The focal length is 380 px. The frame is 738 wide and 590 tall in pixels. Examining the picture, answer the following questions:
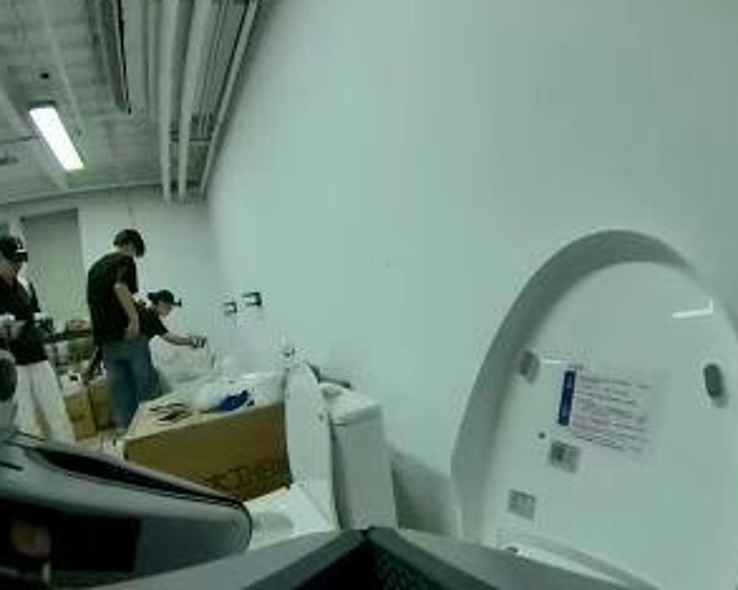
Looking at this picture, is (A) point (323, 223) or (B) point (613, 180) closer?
(B) point (613, 180)

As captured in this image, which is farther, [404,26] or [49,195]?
[49,195]

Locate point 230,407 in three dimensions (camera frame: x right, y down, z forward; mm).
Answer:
(-501, 395, 1280)

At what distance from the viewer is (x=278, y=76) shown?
174.2 cm

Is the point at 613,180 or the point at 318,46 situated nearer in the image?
the point at 613,180

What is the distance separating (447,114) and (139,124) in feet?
11.24

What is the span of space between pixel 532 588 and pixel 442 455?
3.090 feet

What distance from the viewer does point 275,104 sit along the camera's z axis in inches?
71.28

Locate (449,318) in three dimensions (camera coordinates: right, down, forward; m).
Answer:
(0.185, 0.053, 0.863)

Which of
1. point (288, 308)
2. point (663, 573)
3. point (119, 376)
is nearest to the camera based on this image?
point (663, 573)

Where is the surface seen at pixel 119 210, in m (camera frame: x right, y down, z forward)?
(-2.939, -1.068, 4.059)

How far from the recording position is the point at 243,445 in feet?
3.89

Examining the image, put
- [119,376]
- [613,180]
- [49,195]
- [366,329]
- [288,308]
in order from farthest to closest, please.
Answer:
[49,195] > [119,376] > [288,308] > [366,329] > [613,180]

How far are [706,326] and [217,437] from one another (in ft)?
4.17

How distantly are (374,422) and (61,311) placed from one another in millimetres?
4524

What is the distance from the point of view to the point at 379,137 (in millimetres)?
1051

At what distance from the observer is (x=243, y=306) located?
302.7 centimetres

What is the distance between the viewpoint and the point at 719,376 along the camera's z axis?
324 millimetres

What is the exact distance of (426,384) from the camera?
3.162ft

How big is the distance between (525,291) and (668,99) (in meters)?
0.34

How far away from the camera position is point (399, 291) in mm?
1040

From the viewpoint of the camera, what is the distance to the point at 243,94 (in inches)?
91.29

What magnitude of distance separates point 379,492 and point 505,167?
0.76 m
